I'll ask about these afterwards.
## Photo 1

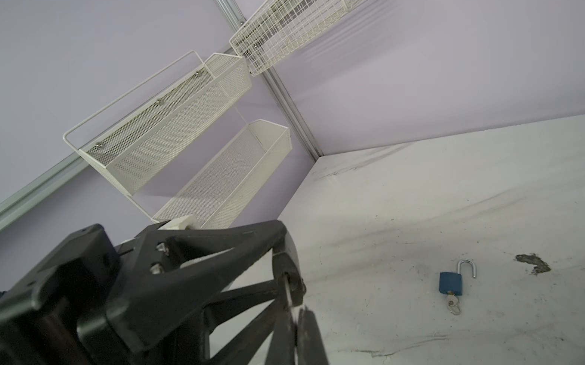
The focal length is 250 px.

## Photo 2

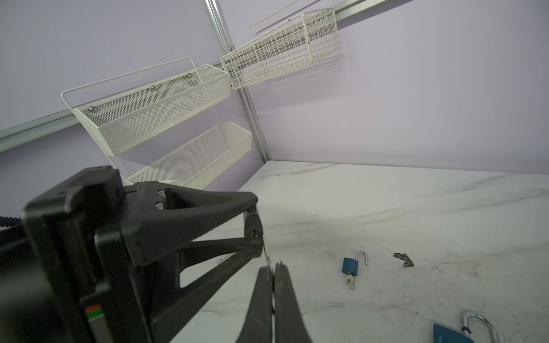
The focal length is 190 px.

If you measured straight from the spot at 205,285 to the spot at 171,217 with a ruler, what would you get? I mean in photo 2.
approximately 49 millimetres
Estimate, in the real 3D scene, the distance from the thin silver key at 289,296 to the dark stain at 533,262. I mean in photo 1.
approximately 334 millimetres
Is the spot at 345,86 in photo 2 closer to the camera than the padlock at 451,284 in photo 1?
nope
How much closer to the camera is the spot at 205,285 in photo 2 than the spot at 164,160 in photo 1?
335 millimetres
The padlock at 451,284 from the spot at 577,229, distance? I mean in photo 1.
approximately 153 millimetres
